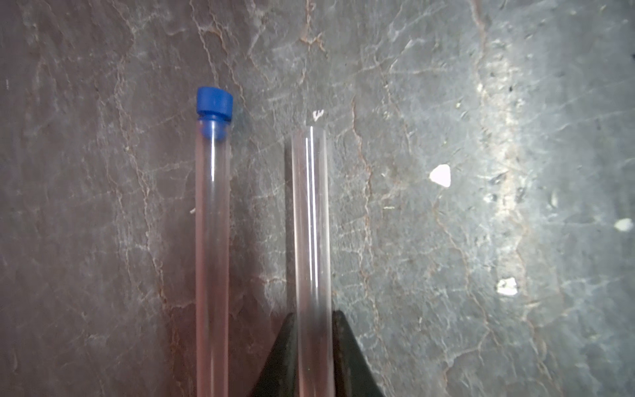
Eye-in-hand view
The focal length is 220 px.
Where in the image do you see the grey cracked-stone counter, and how far from the camera (in cm)?

<446, 86>, 9.3 centimeters

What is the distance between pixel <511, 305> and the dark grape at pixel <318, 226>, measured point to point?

not found

